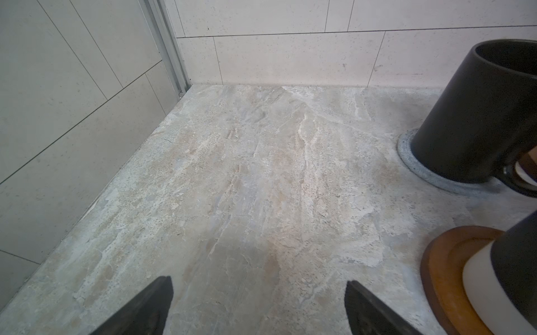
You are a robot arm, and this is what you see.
The lateral correction needed for the grey-blue woven coaster at column 418, row 170 is to the right.
Projected onto the approach axis, the distance from the fingertips to the grey-blue woven coaster at column 418, row 170 comes to 13.1 cm.
